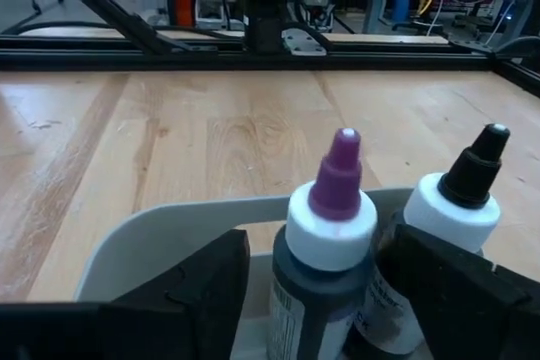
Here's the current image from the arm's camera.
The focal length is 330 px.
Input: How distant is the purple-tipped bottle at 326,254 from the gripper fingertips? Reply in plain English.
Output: The purple-tipped bottle at 326,254 lies roughly 2.0 cm from the fingertips.
